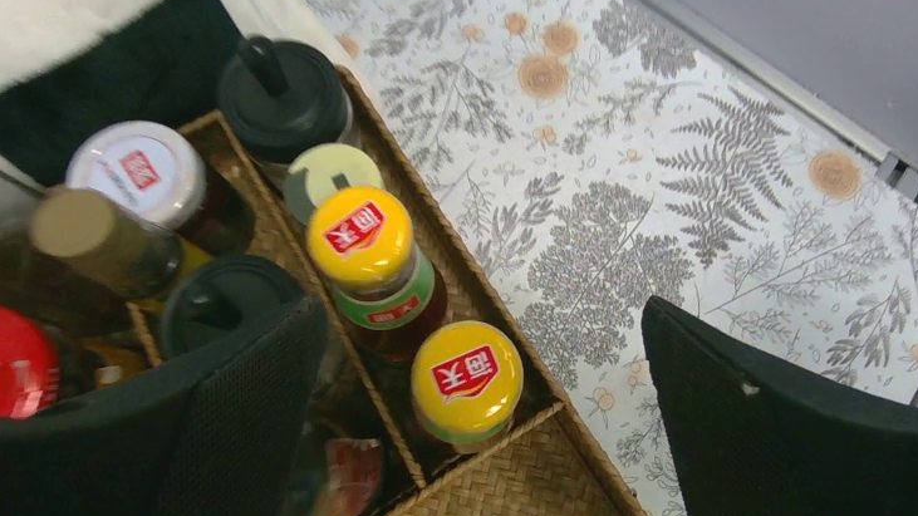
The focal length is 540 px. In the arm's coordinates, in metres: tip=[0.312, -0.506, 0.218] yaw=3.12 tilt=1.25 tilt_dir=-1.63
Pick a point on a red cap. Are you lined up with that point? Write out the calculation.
Red cap: pixel (8, 355)
Where the gripper would land, going straight down: (481, 317)
Offset right in the picture ≈ -0.174 m
Offset up in the picture ≈ -0.006 m
Picture right, in the arm's axes = (cos(yaw), sin(yaw)) = (cos(3.12), sin(3.12)) = (-1.000, 0.022)
Picture up, in the arm's axes = (-sin(yaw), cos(yaw)) = (-0.022, -1.000)
Move = offset right × picture right + offset up × picture up = -0.174 × (-1.000, 0.022) + (-0.006) × (-0.022, -1.000) = (0.174, 0.002) m
Target = tip + move = (0.312, -0.506) + (0.174, 0.002) = (0.486, -0.504) m
Distance to move = √(0.174² + 0.002²) = 0.174 m
Lined up (within 0.02 m)? 0.174 ≥ 0.02, so no
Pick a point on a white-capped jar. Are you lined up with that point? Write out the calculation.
White-capped jar: pixel (137, 163)
Where the gripper would land, going straight down: (481, 317)
Offset right in the picture ≈ -0.169 m
Offset up in the picture ≈ 0.096 m
Picture right, in the arm's axes = (cos(yaw), sin(yaw)) = (cos(3.12), sin(3.12)) = (-1.000, 0.022)
Picture up, in the arm's axes = (-sin(yaw), cos(yaw)) = (-0.022, -1.000)
Move = offset right × picture right + offset up × picture up = -0.169 × (-1.000, 0.022) + 0.096 × (-0.022, -1.000) = (0.167, -0.100) m
Target = tip + move = (0.312, -0.506) + (0.167, -0.100) = (0.479, -0.606) m
Distance to move = √(0.167² + (-0.100)²) = 0.195 m
Lined up (within 0.02 m)? 0.195 ≥ 0.02, so no
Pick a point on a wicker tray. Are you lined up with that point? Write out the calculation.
Wicker tray: pixel (540, 481)
Where the gripper would land, going straight down: (481, 317)
Offset right in the picture ≈ 0.049 m
Offset up in the picture ≈ -0.056 m
Picture right, in the arm's axes = (cos(yaw), sin(yaw)) = (cos(3.12), sin(3.12)) = (-1.000, 0.022)
Picture up, in the arm's axes = (-sin(yaw), cos(yaw)) = (-0.022, -1.000)
Move = offset right × picture right + offset up × picture up = 0.049 × (-1.000, 0.022) + (-0.056) × (-0.022, -1.000) = (-0.048, 0.057) m
Target = tip + move = (0.312, -0.506) + (-0.048, 0.057) = (0.264, -0.449) m
Distance to move = √((-0.048)² + 0.057²) = 0.075 m
Lined up (within 0.02 m)? 0.075 ≥ 0.02, so no
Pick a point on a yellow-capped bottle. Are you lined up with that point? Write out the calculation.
Yellow-capped bottle: pixel (386, 280)
Where the gripper would land, going straight down: (481, 317)
Offset right in the picture ≈ -0.031 m
Offset up in the picture ≈ 0.014 m
Picture right, in the arm's axes = (cos(yaw), sin(yaw)) = (cos(3.12), sin(3.12)) = (-1.000, 0.022)
Picture up, in the arm's axes = (-sin(yaw), cos(yaw)) = (-0.022, -1.000)
Move = offset right × picture right + offset up × picture up = -0.031 × (-1.000, 0.022) + 0.014 × (-0.022, -1.000) = (0.031, -0.015) m
Target = tip + move = (0.312, -0.506) + (0.031, -0.015) = (0.343, -0.521) m
Distance to move = √(0.031² + (-0.015)²) = 0.034 m
Lined up (within 0.02 m)? 0.034 ≥ 0.02, so no
